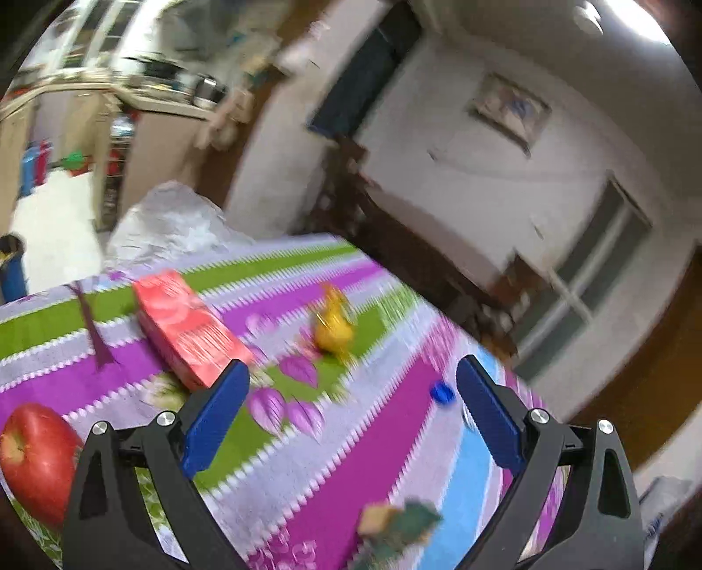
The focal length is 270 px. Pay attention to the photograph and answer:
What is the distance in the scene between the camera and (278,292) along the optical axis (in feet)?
1.19

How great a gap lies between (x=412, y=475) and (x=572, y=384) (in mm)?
2428

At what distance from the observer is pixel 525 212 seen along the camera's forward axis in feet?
5.97

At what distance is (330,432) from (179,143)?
1527 mm

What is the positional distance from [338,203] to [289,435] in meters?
2.08

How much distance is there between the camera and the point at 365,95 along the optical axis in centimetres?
178.2

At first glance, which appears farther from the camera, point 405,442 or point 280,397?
point 405,442

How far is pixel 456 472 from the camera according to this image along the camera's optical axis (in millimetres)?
248

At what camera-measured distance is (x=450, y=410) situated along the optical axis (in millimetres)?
339

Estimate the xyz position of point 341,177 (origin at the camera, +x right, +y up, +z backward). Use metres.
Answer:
(-0.090, 0.857, -1.911)

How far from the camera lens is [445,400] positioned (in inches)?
13.54

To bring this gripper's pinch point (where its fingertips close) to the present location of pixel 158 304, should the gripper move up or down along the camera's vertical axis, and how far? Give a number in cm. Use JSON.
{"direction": "up", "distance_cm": 2.2}

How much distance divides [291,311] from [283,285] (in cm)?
5.5

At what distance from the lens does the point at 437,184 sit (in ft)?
6.87

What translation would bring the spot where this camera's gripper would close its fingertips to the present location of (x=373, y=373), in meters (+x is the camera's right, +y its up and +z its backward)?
(0.025, -0.069, -0.198)

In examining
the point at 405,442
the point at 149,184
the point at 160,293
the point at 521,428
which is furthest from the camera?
the point at 149,184

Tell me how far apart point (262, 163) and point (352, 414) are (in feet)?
4.90

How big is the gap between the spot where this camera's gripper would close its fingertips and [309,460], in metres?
0.13

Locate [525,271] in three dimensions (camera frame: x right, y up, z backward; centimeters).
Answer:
(138.1, 15.4, -184.7)

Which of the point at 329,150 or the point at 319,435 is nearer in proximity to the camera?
the point at 319,435

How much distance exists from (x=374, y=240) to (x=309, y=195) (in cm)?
97.1

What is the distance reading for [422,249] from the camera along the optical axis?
114.6cm

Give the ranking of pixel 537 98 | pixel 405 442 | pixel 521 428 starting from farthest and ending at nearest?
pixel 537 98 > pixel 405 442 > pixel 521 428

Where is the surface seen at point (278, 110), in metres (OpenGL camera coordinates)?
(-0.399, 0.958, -1.156)

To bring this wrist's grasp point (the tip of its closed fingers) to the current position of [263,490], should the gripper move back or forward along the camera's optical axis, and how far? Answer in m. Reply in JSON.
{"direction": "forward", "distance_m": 0.022}

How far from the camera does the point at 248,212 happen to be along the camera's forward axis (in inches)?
61.32
